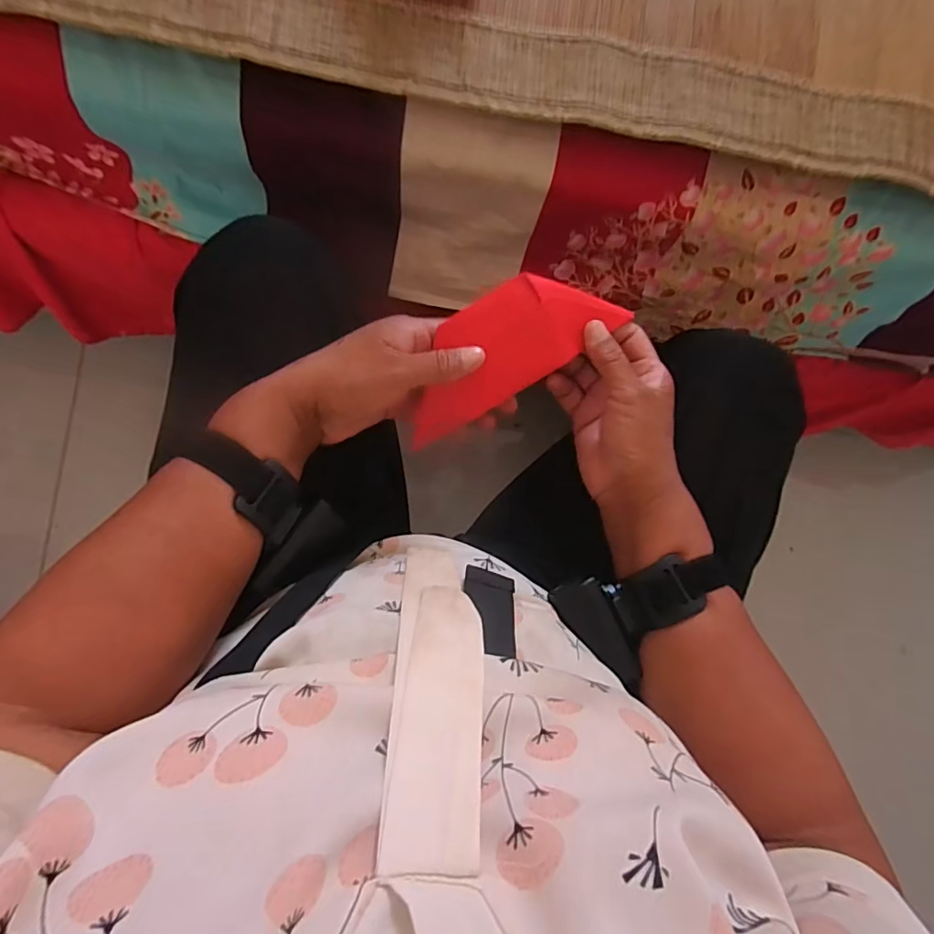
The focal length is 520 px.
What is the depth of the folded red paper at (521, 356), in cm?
34.1
